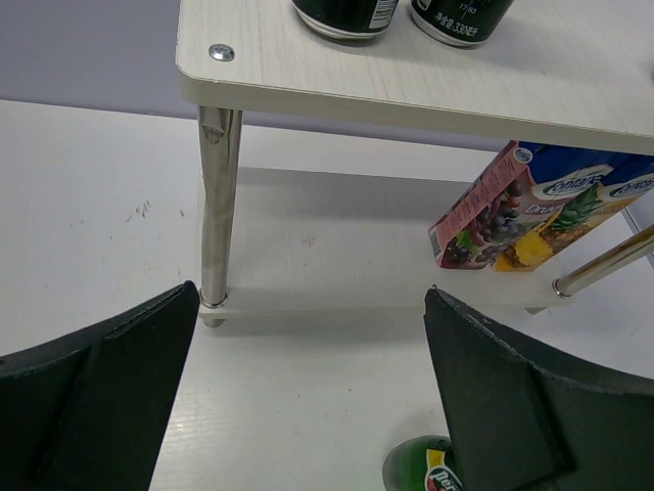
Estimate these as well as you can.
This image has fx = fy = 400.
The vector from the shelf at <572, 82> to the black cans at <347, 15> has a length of 0.162 meters.
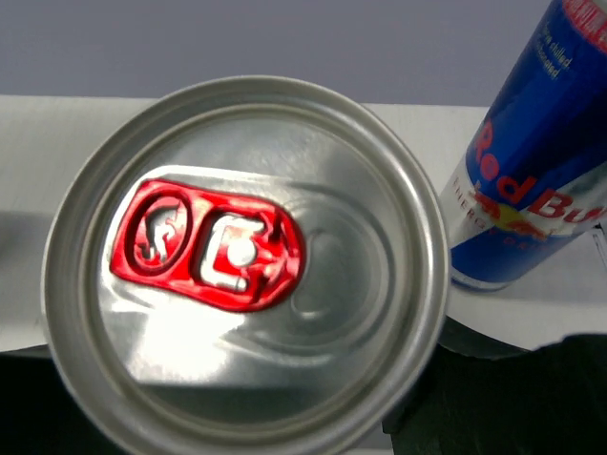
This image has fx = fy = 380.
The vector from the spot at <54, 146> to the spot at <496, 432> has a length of 0.250 meters.
